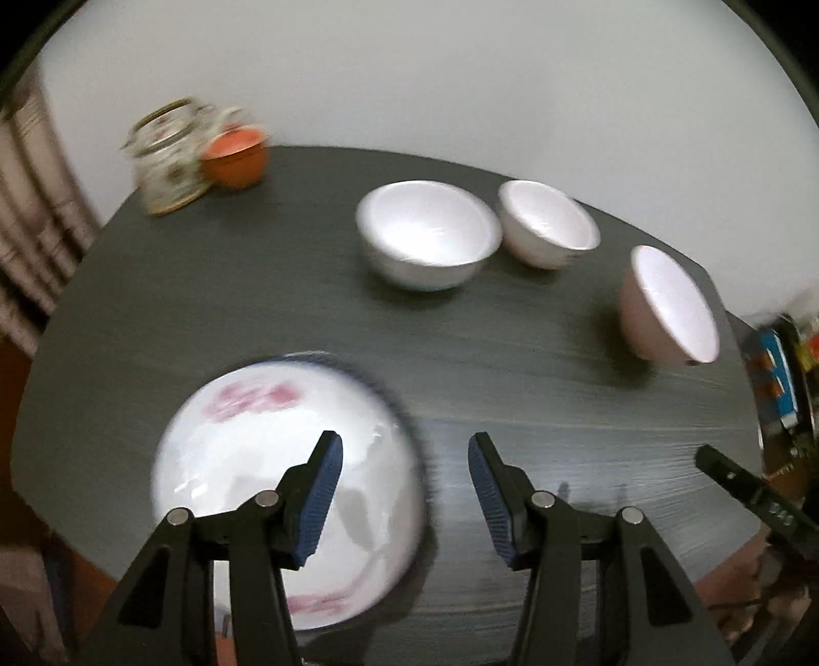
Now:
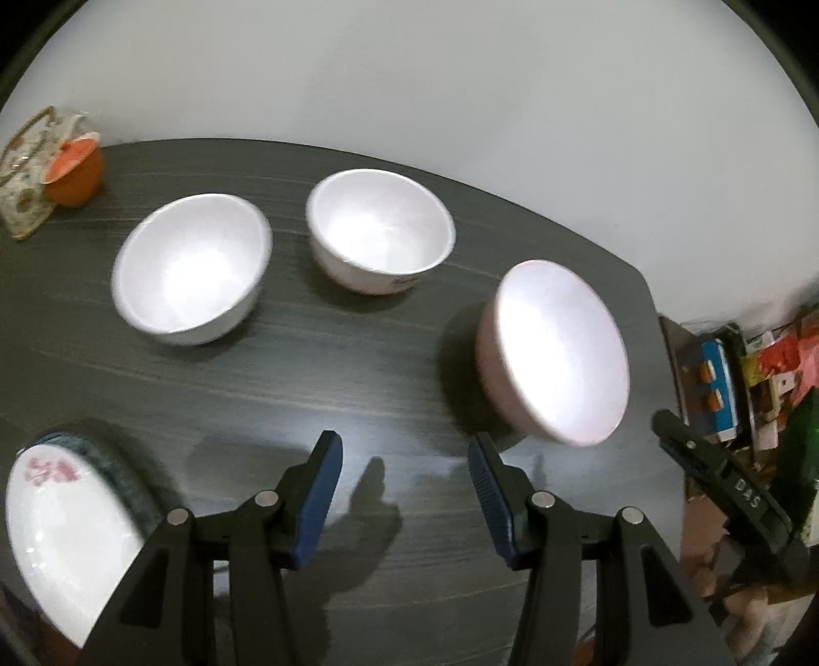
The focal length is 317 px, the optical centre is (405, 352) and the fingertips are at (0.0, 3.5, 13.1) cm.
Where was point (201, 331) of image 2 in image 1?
[439, 272]
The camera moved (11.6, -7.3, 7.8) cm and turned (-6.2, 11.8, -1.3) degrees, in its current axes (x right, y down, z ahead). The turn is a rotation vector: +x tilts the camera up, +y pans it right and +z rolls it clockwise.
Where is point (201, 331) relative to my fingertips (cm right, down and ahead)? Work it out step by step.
In image 1: (439, 272)
Lens distortion: too large to triangulate
Depth by eye ≈ 15.8 cm
Right of the camera ≈ -12.0 cm
Down from the camera ≈ -1.3 cm
From the fingertips = (right, down, depth) - fingertips = (-12.0, -1.3, 15.8) - (0.0, 3.5, 13.1) = (-12.0, -4.8, 2.7) cm
Between the fingers? no
